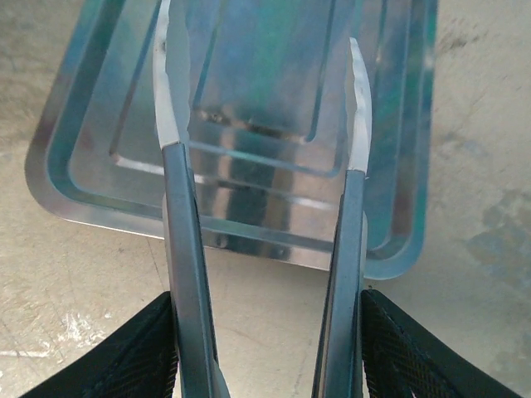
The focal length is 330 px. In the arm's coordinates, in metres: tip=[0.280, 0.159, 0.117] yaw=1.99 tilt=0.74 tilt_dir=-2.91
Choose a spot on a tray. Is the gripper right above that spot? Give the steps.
Tray: at (398, 149)
Where the gripper would land: (241, 290)
Error right in the picture ≈ 0.117 m
Error up in the picture ≈ 0.102 m
Picture right, in the arm's axes = (cos(yaw), sin(yaw)) = (cos(1.99), sin(1.99)) = (-0.407, 0.913)
Picture up, in the arm's axes = (-sin(yaw), cos(yaw)) = (-0.913, -0.407)
Move = error right * picture right + error up * picture up = 0.117 * (-0.407, 0.913) + 0.102 * (-0.913, -0.407) = (-0.141, 0.065) m
Target = tip + move = (0.280, 0.159) + (-0.141, 0.065) = (0.139, 0.224) m
Length of the move = sqrt((-0.141)^2 + 0.065^2) = 0.155 m
Lined up (within 0.02 m)? 0.155 >= 0.02, so no
